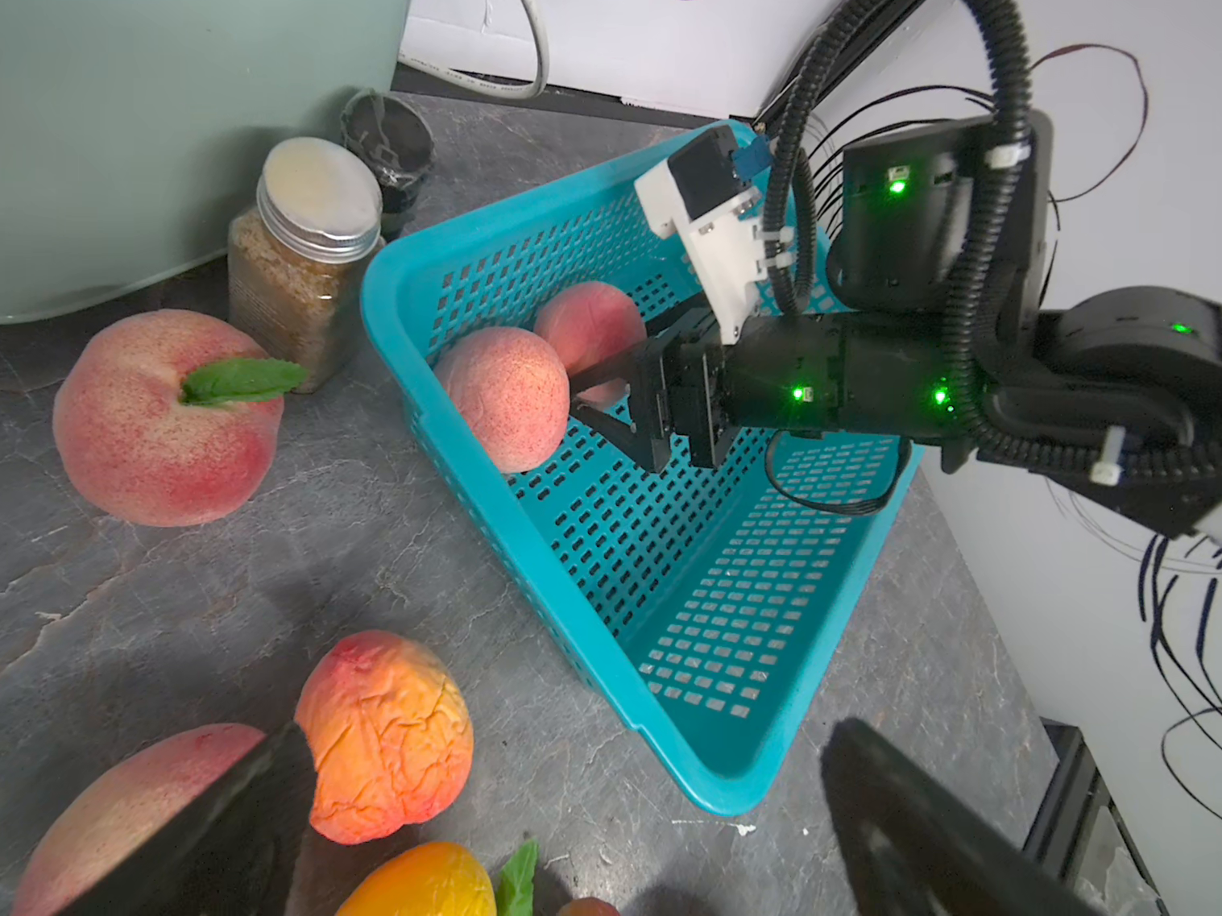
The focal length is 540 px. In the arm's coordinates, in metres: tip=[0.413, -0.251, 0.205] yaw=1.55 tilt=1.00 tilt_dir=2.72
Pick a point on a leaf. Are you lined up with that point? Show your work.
Leaf: pixel (241, 380)
Spot straight below the gripper: (383, 719)
Gap right in the image ≈ -0.069 m
Gap up in the image ≈ 0.113 m
Image right, in the arm's axes = (cos(yaw), sin(yaw)) = (cos(1.55), sin(1.55)) = (0.021, 1.000)
Image up, in the arm's axes = (-sin(yaw), cos(yaw)) = (-1.000, 0.021)
Move = gap right · image right + gap up · image up = -0.069 · (0.021, 1.000) + 0.113 · (-1.000, 0.021) = (-0.114, -0.067) m
New position = tip + move = (0.413, -0.251) + (-0.114, -0.067) = (0.299, -0.318) m
Distance to move = √((-0.114)² + (-0.067)²) = 0.132 m
Lined up (within 0.02 m)? 0.132 ≥ 0.02, so no
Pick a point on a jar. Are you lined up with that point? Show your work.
Jar: pixel (300, 268)
Spot straight below the gripper: (383, 719)
Gap right in the image ≈ -0.058 m
Gap up in the image ≈ 0.150 m
Image right, in the arm's axes = (cos(yaw), sin(yaw)) = (cos(1.55), sin(1.55)) = (0.021, 1.000)
Image up, in the arm's axes = (-sin(yaw), cos(yaw)) = (-1.000, 0.021)
Move = gap right · image right + gap up · image up = -0.058 · (0.021, 1.000) + 0.150 · (-1.000, 0.021) = (-0.151, -0.055) m
New position = tip + move = (0.413, -0.251) + (-0.151, -0.055) = (0.262, -0.306) m
Distance to move = √((-0.151)² + (-0.055)²) = 0.161 m
Lined up (within 0.02 m)? 0.161 ≥ 0.02, so no
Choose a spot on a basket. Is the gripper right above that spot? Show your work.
Basket: pixel (719, 619)
Spot straight below the gripper: (383, 719)
Gap right in the image ≈ 0.193 m
Gap up in the image ≈ 0.045 m
Image right, in the arm's axes = (cos(yaw), sin(yaw)) = (cos(1.55), sin(1.55)) = (0.021, 1.000)
Image up, in the arm's axes = (-sin(yaw), cos(yaw)) = (-1.000, 0.021)
Move = gap right · image right + gap up · image up = 0.193 · (0.021, 1.000) + 0.045 · (-1.000, 0.021) = (-0.041, 0.194) m
New position = tip + move = (0.413, -0.251) + (-0.041, 0.194) = (0.372, -0.057) m
Distance to move = √((-0.041)² + 0.194²) = 0.198 m
Lined up (within 0.02 m)? 0.198 ≥ 0.02, so no
